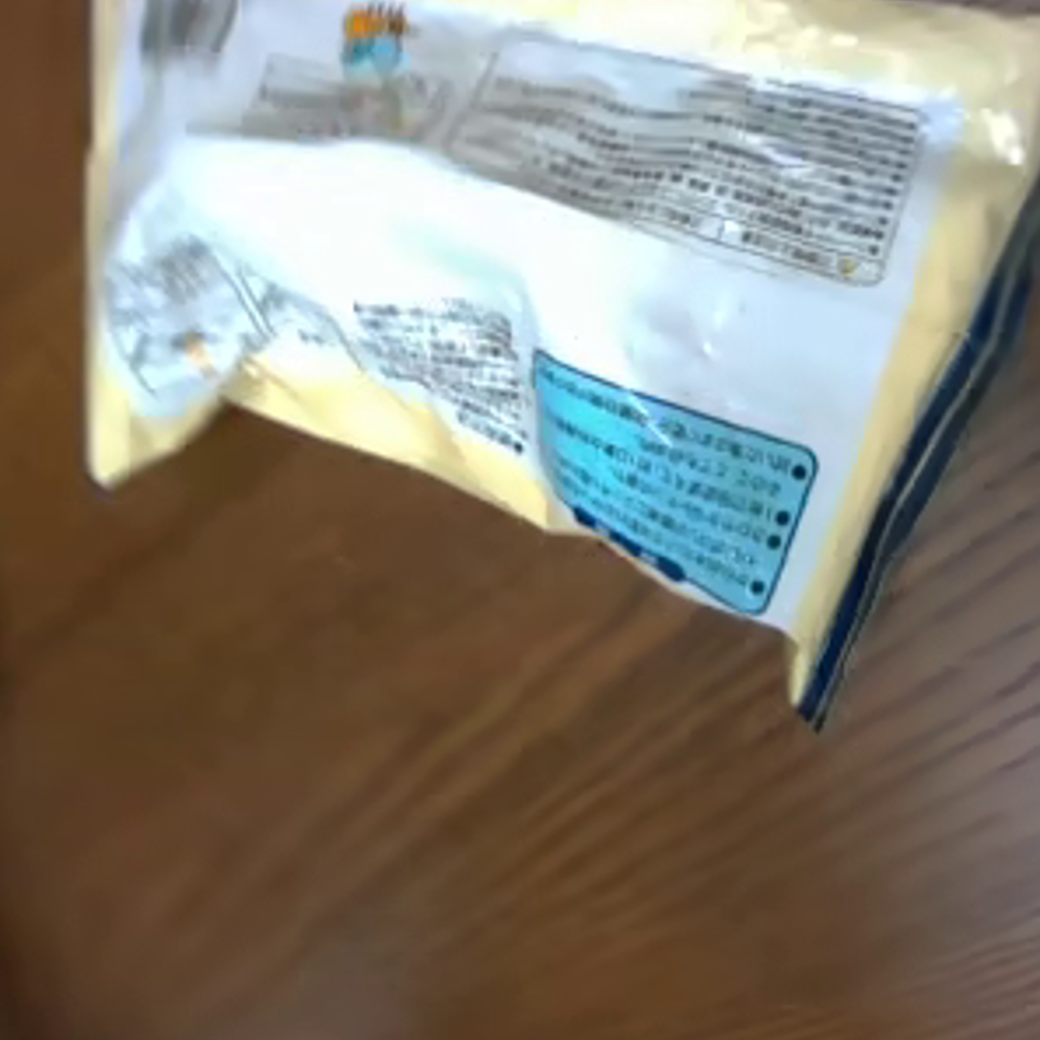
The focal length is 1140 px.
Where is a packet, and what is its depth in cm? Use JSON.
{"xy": [579, 222], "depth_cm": 21.5}
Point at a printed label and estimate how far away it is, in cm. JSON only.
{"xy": [688, 484], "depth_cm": 21.5}
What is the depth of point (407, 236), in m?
0.23
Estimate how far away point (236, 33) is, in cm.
25.8
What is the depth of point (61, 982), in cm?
44.3
